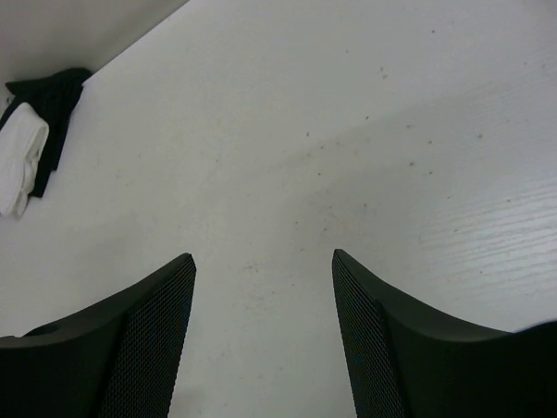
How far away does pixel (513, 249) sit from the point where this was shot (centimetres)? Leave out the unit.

21.2

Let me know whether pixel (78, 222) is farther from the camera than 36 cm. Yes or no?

yes

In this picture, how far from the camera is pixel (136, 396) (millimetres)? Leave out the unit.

87

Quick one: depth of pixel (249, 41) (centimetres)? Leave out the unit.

38.9

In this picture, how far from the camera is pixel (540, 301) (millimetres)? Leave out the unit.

199

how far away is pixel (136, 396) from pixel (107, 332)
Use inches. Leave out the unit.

0.9

